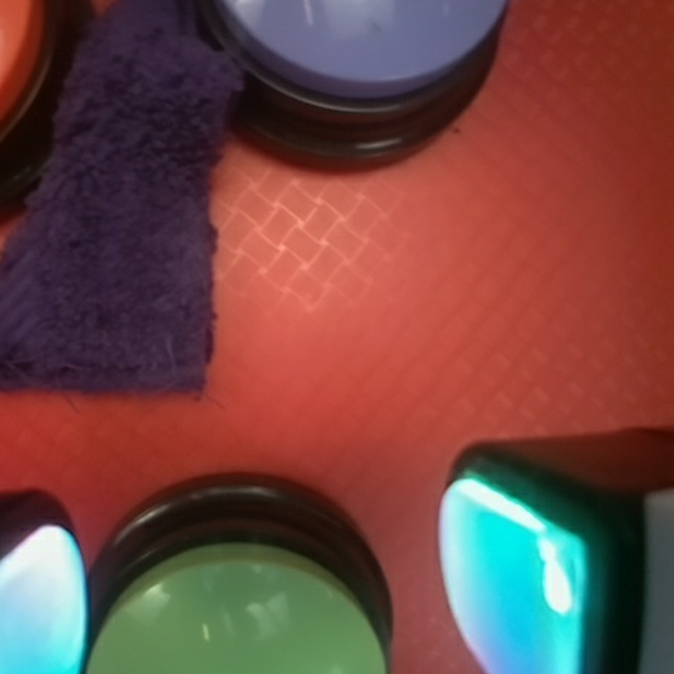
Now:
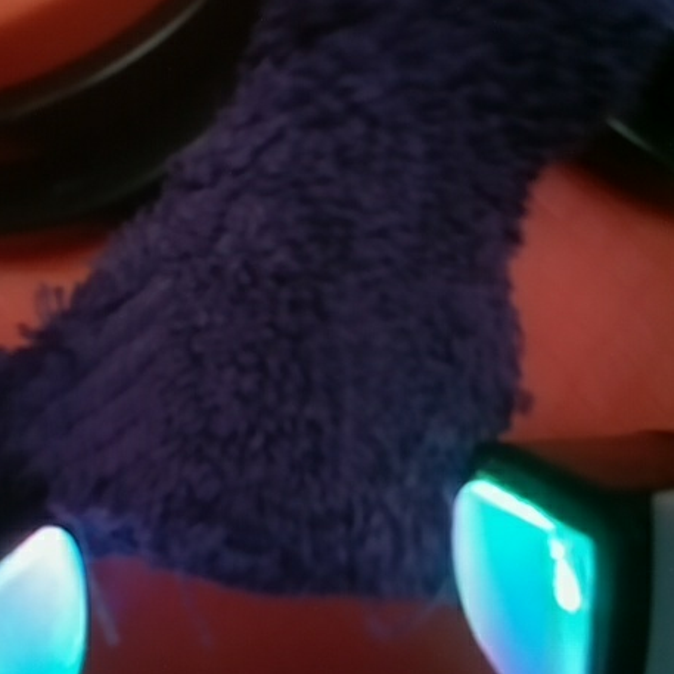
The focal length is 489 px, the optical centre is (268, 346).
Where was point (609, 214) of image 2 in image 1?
[275, 180]
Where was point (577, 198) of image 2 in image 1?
[254, 173]
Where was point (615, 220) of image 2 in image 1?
[279, 183]
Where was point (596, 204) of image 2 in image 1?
[266, 175]
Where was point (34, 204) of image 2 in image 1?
out of view
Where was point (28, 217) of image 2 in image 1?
out of view
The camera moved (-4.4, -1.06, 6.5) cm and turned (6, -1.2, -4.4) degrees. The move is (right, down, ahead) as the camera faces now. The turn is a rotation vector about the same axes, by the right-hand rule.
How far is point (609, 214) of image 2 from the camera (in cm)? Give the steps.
Match in image 1: (275, 180)
Lens distortion: too large to triangulate
Estimated depth ≈ 7.0 cm
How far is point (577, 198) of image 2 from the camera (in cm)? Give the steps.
Match in image 1: (254, 173)
Lens distortion: too large to triangulate
Estimated depth ≈ 7.0 cm
